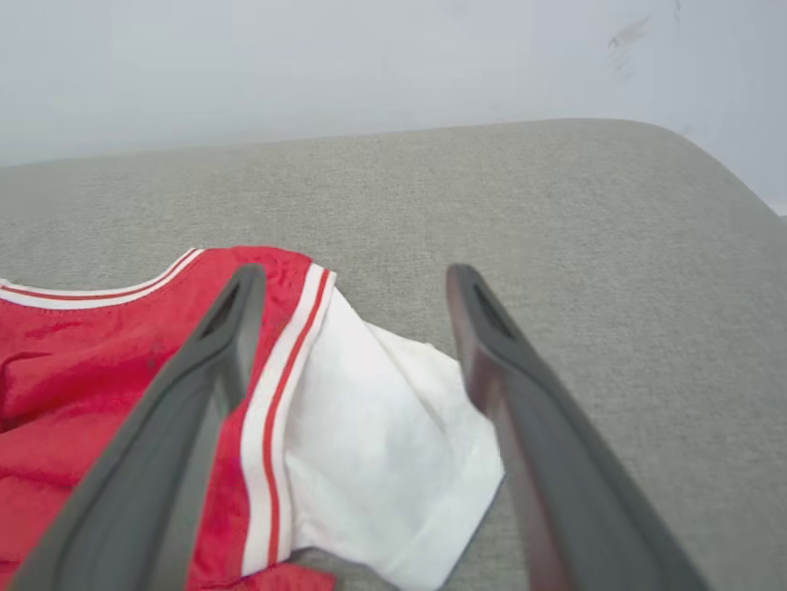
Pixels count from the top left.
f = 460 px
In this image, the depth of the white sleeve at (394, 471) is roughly 7.2 in.
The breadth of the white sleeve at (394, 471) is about 3.6 in.
